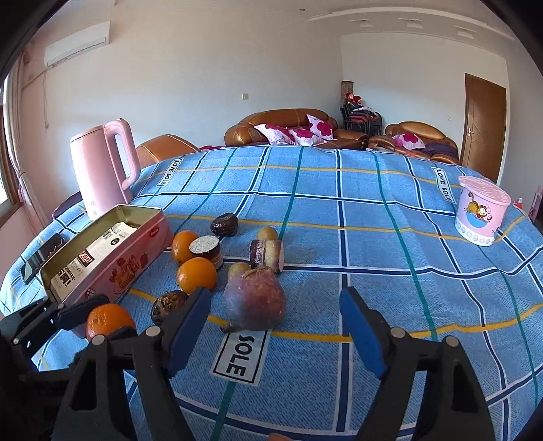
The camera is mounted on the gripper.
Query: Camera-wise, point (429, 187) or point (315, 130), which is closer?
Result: Point (429, 187).
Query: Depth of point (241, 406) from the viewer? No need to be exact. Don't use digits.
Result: Ten centimetres.
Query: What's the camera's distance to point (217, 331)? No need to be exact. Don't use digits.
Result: Sixteen centimetres.
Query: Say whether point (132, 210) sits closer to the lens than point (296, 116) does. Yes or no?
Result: Yes.
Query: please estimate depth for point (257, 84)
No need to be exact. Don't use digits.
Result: Two hundred thirty-nine centimetres.
